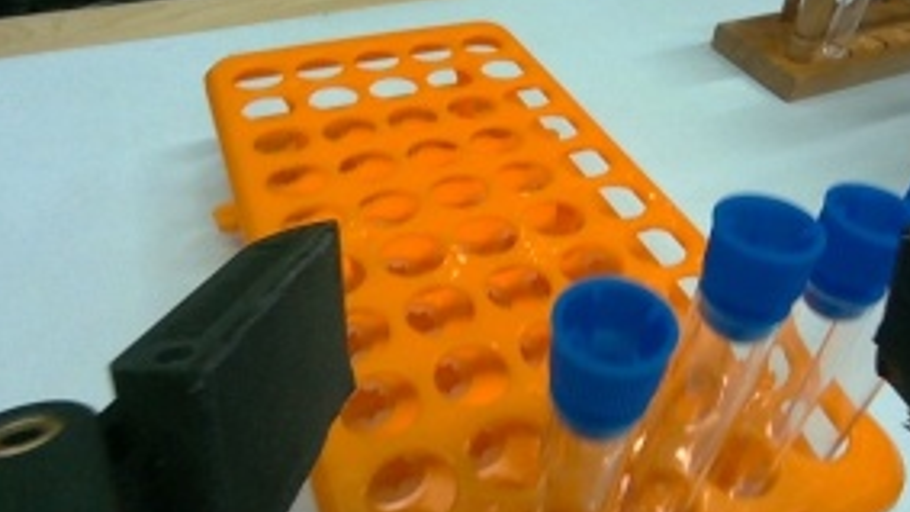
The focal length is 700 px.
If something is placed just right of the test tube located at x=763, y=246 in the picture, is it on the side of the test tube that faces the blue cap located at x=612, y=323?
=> no
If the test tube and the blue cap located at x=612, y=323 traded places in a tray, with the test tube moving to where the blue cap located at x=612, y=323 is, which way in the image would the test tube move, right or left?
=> left
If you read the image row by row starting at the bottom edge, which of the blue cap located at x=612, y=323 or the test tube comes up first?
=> the blue cap
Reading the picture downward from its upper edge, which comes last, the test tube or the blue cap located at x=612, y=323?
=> the blue cap
